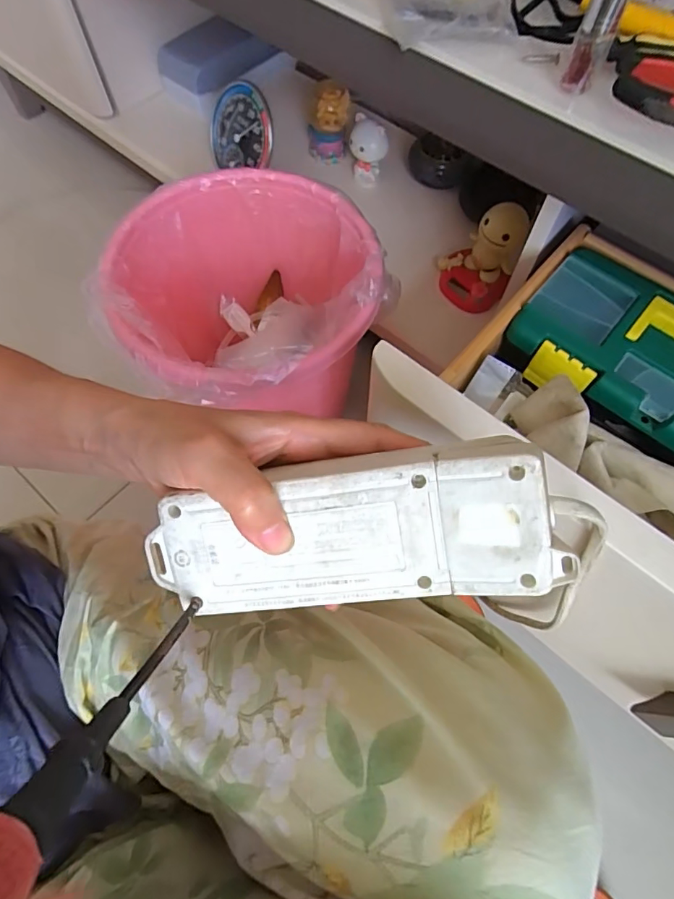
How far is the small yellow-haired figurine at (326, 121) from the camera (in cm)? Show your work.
Endpoints: (334, 83), (321, 160)
Real span ≈ 11.5 cm
Span in the image = √((334 − 321)² + (160 − 83)²) = 78 px
Focal length ≈ 480 px
Depth = focal length × real span ÷ span in the image = 480 × 11.5 ÷ 78 = 70.8 cm
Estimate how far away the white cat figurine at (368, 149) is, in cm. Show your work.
Endpoints: (374, 119), (356, 180)
Real span ≈ 9.1 cm
Span in the image = √((374 − 356)² + (180 − 119)²) = 64 px
Depth = focal length × real span ÷ span in the image = 480 × 9.1 ÷ 64 = 68.2 cm
